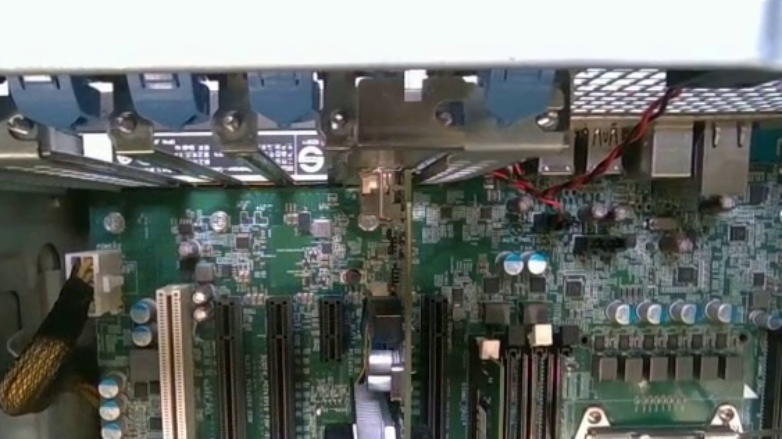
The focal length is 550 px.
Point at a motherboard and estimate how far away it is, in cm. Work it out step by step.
Position in the image: (592, 331)
Opposite edges: (97, 347), (772, 347)
Apparent size = 772 - 97 = 675 px
Physical size ≈ 27.6 cm
Distance = focal length × physical size / apparent size = 550 × 27.6 / 675 = 22.5 cm
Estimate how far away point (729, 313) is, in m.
0.21
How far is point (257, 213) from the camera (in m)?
0.21
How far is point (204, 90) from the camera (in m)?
0.10
